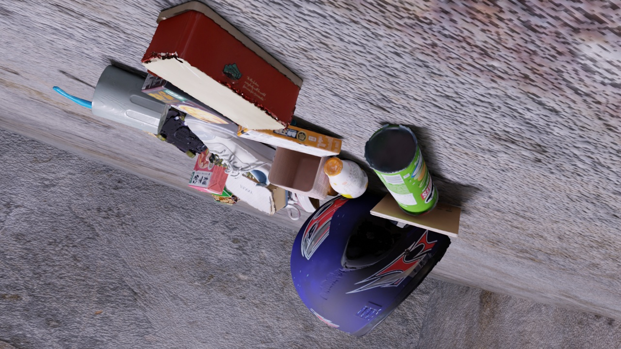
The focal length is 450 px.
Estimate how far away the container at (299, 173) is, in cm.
83.0
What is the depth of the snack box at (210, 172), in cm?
105.6
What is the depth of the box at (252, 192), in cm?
106.2
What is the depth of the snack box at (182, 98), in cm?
63.7
